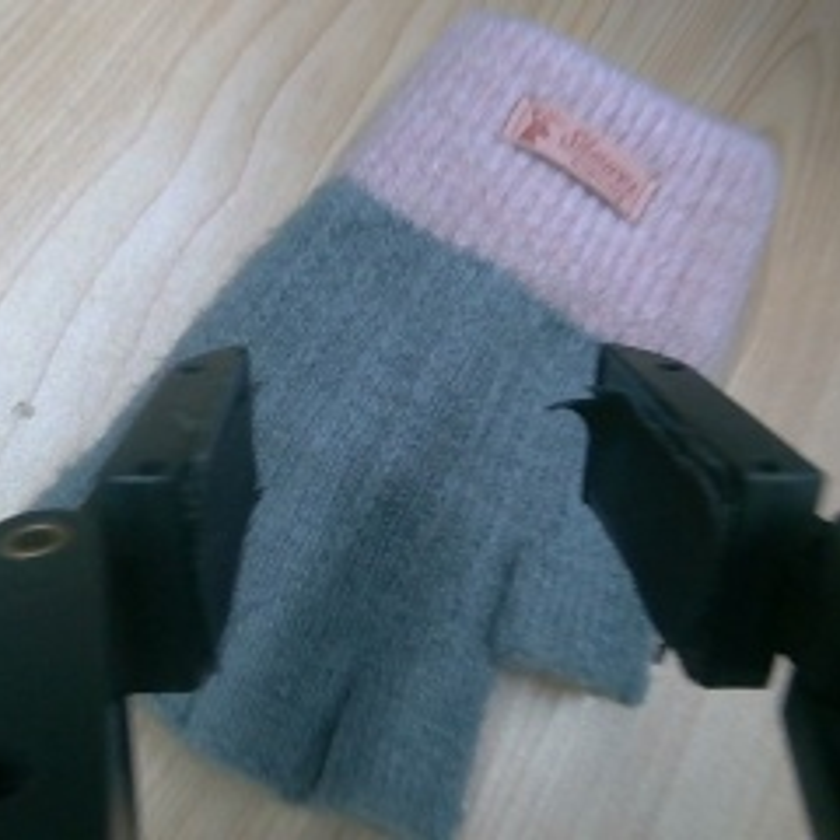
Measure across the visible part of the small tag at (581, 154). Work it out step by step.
Real size ≈ 3.2 cm
Edges: (517, 111), (650, 201)
Apparent size = √((650 − 517)² + (201 − 111)²) = 161 px
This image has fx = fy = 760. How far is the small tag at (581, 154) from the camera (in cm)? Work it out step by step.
Distance from the camera = focal length × real size ÷ apparent size = 760 × 3.2 ÷ 161 = 15.1 cm
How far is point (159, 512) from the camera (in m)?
0.07
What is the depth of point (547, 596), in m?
0.14
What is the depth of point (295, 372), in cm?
14.4
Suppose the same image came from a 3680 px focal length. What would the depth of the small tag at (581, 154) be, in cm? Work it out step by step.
Distance from the camera = focal length × real size ÷ apparent size = 3680 × 3.2 ÷ 161 = 73.1 cm
